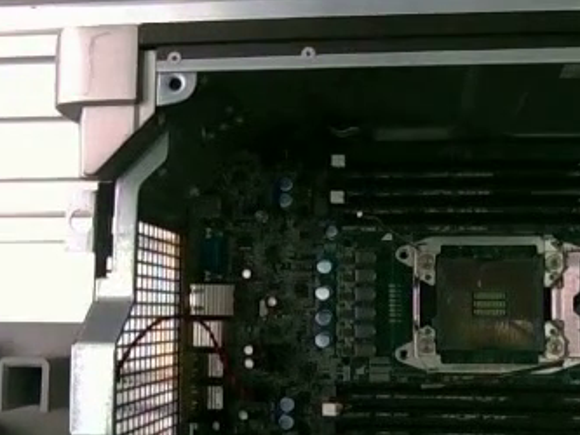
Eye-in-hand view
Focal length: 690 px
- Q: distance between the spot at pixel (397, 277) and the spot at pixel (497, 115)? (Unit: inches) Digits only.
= 4.2
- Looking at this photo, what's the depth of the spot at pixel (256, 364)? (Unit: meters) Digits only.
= 0.382
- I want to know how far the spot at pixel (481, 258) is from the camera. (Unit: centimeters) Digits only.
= 36.8
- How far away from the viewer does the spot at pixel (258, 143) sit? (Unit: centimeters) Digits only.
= 39.0
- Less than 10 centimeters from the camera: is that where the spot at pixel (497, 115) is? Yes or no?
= no
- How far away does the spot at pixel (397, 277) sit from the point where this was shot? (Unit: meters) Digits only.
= 0.376
